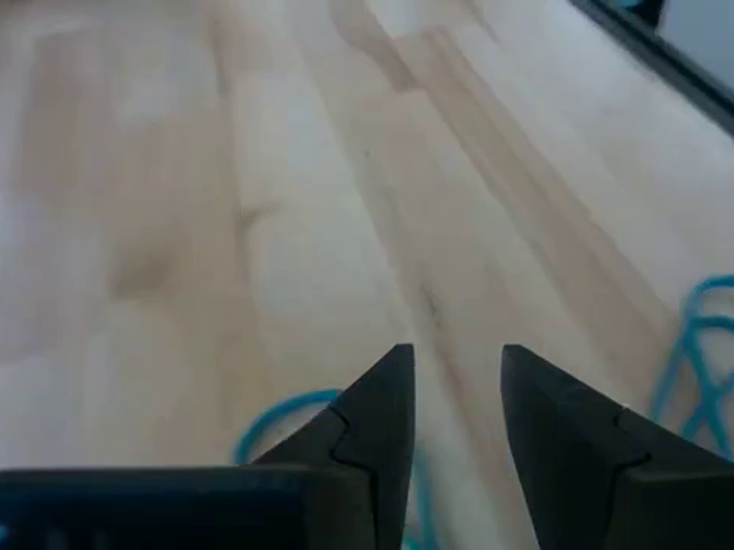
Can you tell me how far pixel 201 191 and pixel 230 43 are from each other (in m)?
0.111

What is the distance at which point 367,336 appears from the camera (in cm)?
14.8

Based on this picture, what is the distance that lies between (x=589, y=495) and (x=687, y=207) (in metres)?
0.136

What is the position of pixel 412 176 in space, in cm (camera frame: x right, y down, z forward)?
(1.7, -3.7, 18.6)

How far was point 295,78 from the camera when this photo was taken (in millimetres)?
237

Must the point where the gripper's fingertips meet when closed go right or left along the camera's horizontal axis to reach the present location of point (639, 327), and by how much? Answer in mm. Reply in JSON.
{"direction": "right", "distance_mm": 58}

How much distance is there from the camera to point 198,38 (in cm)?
27.2

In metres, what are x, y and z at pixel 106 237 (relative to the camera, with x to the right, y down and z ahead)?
(-0.094, -0.014, 0.189)

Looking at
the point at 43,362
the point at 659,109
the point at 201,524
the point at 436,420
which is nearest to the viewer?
the point at 201,524

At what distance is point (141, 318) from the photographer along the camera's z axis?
6.47 inches

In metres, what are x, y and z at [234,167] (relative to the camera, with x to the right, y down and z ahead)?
(-0.052, -0.043, 0.204)

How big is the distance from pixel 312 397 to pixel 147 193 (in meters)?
0.115

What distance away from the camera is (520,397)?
88 mm

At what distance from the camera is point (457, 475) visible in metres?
0.120

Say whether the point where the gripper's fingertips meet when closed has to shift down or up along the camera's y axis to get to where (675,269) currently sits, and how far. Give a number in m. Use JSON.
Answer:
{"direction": "up", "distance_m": 0.022}

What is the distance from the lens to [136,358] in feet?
0.511

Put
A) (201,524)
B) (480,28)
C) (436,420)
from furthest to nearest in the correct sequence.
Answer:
1. (480,28)
2. (436,420)
3. (201,524)

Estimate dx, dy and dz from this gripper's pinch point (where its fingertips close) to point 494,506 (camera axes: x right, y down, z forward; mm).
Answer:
(10, 35, 7)

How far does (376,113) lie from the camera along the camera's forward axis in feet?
0.699

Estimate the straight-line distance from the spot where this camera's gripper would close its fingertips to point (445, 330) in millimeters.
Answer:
37

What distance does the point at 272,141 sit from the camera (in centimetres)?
21.1

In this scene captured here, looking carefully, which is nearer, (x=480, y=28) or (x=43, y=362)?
(x=43, y=362)

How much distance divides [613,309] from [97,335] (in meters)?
0.159

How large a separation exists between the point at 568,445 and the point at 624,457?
0.039 feet

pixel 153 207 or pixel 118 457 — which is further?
pixel 153 207
